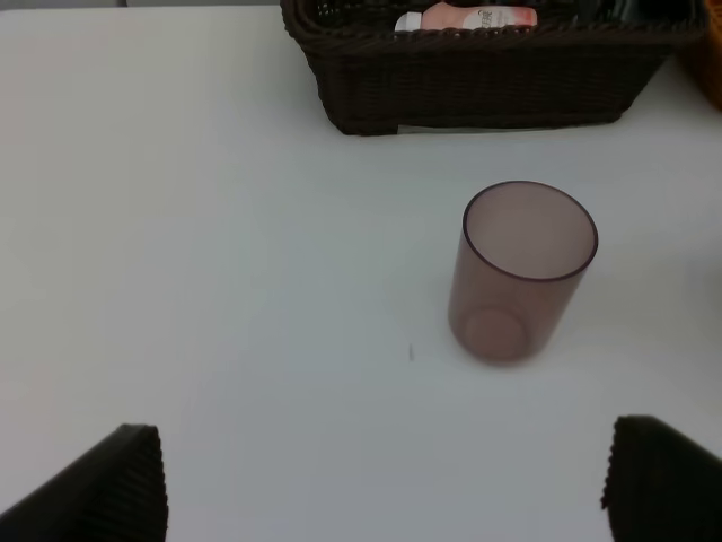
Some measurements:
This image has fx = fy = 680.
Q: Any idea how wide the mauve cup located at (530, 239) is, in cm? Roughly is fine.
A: I'd say 6 cm.
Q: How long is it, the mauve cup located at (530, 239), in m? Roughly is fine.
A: Maybe 0.10 m.
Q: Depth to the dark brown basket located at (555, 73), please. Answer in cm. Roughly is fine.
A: 49 cm.
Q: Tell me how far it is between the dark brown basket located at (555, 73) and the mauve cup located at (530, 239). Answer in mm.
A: They're about 164 mm apart.
